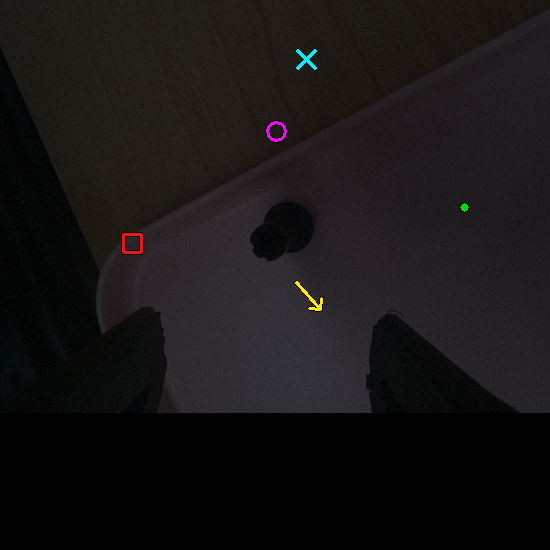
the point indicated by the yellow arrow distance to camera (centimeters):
13.8
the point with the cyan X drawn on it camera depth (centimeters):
13.0
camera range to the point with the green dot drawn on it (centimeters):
12.0
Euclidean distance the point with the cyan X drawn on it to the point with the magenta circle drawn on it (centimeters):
2.6
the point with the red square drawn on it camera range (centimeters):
14.3
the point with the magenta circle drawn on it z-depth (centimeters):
13.6
